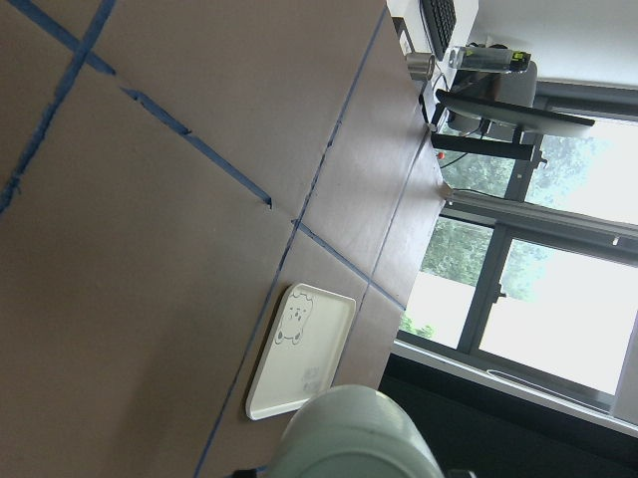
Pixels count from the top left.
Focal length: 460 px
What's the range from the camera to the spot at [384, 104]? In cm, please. 86.3
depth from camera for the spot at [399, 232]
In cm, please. 114.6
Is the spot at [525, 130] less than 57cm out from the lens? no
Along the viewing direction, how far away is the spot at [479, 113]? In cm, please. 106.9
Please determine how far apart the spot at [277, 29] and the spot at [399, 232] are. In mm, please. 692
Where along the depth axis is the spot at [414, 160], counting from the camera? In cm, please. 110.6
